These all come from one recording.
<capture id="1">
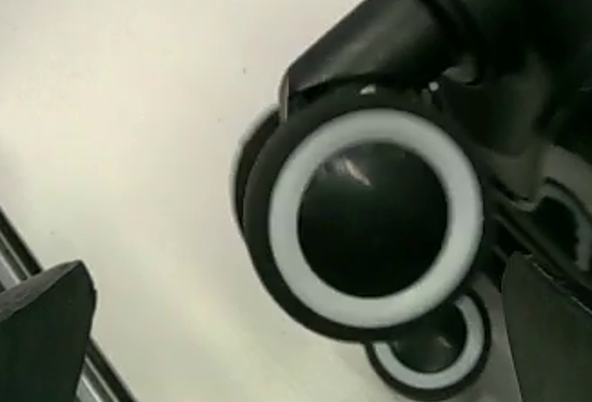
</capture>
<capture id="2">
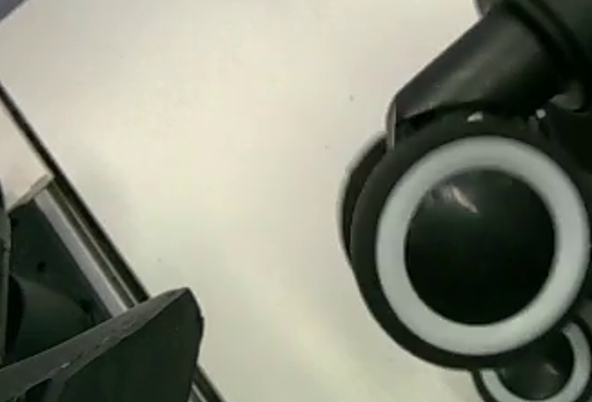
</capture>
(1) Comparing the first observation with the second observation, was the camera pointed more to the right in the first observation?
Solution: yes
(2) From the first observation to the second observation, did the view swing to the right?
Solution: no
